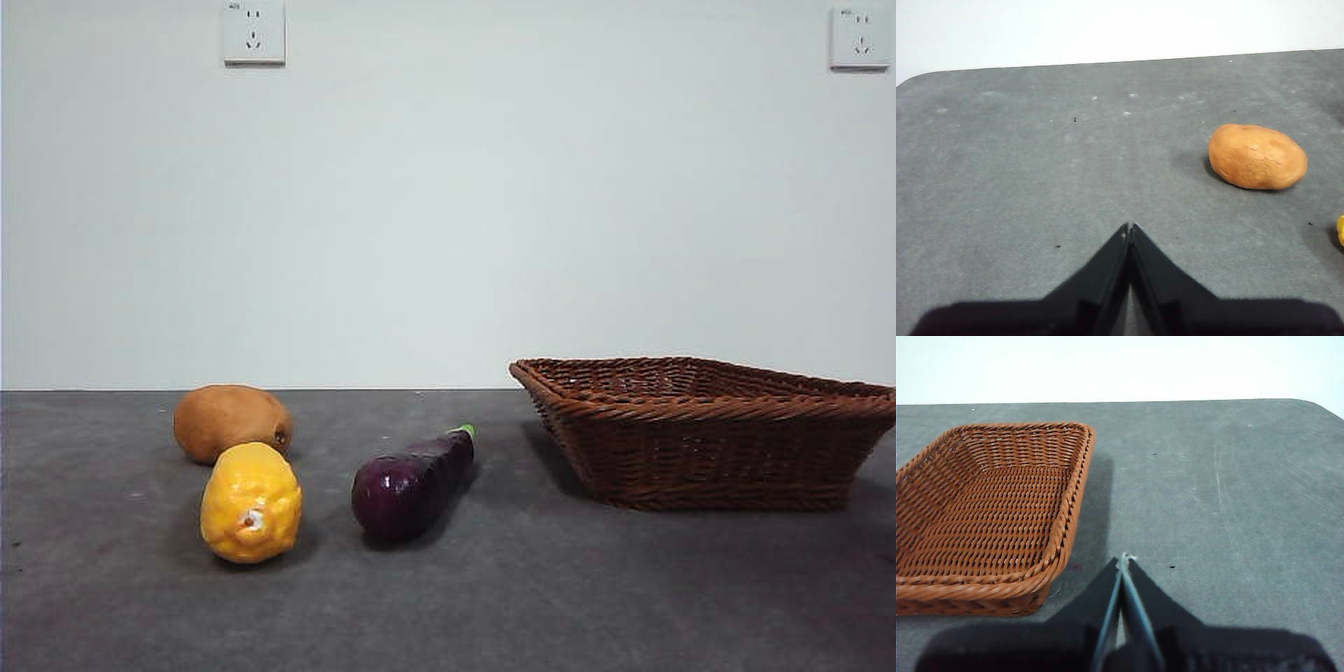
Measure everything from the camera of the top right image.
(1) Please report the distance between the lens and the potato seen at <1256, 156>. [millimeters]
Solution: ~302 millimeters.
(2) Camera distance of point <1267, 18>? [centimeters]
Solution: ~68 centimeters.
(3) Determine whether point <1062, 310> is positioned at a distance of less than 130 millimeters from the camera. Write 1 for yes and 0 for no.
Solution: 1
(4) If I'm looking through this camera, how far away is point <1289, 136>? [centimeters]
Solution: ~41 centimeters.
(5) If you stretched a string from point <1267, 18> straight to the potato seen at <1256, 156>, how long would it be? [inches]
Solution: ~20 inches.
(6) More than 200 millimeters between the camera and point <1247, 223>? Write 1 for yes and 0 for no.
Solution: 1
